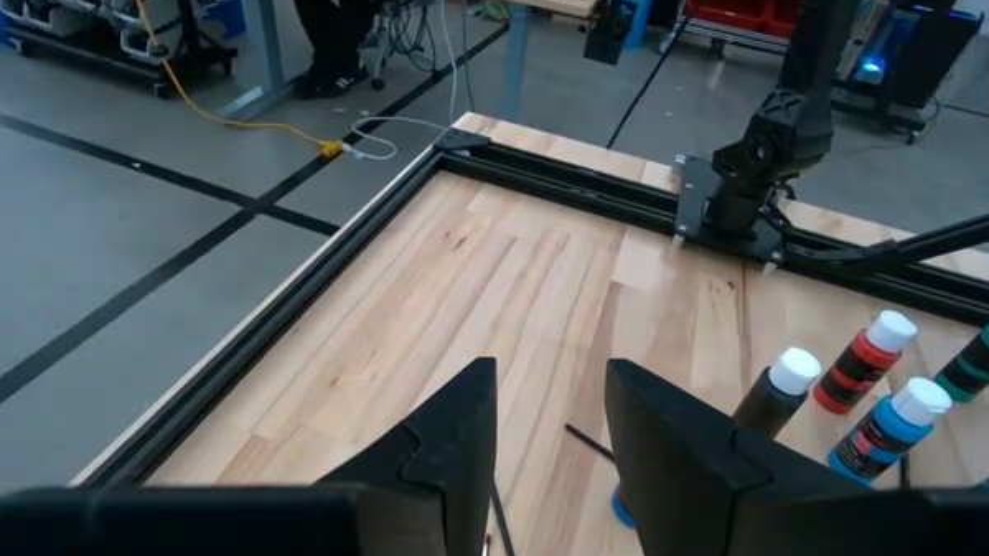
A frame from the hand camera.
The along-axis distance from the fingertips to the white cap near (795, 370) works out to 228 mm.
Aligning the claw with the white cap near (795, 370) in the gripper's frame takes 187 mm to the right and 118 mm down.
